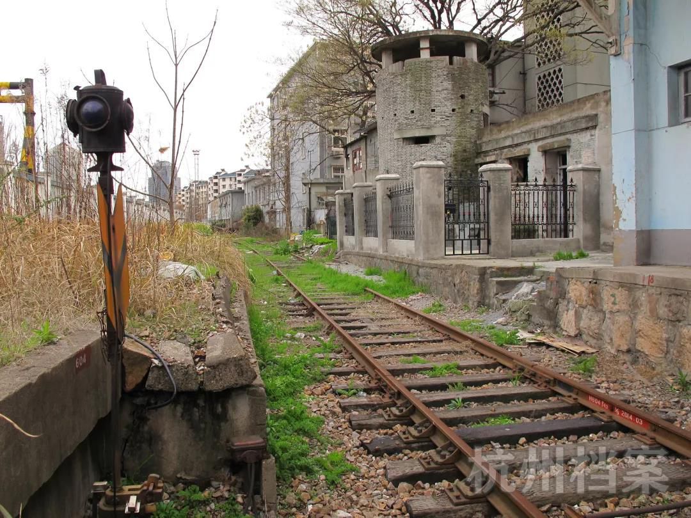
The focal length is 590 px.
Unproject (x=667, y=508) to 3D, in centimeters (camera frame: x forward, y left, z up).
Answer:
(328, -178, -138)

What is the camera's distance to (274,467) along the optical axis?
3.68 meters

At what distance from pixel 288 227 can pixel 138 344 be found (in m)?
37.2

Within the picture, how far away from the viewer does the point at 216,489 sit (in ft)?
12.3

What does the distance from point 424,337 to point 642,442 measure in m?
4.05

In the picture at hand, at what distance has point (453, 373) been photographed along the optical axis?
630 cm

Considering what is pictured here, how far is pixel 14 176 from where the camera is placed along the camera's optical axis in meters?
6.06

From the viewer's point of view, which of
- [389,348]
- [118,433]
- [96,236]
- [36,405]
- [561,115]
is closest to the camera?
[36,405]

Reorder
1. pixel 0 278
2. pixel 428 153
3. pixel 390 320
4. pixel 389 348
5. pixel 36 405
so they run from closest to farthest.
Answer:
1. pixel 36 405
2. pixel 0 278
3. pixel 389 348
4. pixel 390 320
5. pixel 428 153

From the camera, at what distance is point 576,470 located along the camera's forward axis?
3918mm

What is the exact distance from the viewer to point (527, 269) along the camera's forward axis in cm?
1003

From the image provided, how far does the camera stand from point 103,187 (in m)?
3.13

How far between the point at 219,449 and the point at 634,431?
3070mm

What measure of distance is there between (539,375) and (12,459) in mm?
4809

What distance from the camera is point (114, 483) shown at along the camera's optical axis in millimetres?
2986

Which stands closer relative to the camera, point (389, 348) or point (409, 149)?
point (389, 348)

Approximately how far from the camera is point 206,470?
382cm

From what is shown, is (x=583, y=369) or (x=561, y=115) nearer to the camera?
(x=583, y=369)

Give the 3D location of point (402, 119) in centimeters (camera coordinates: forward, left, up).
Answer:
(2344, -226, 552)

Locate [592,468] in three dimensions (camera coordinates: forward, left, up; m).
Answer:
(3.93, -1.64, -1.39)

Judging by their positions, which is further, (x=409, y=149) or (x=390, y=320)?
(x=409, y=149)

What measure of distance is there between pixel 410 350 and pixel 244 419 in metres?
3.74

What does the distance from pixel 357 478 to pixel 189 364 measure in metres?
1.37
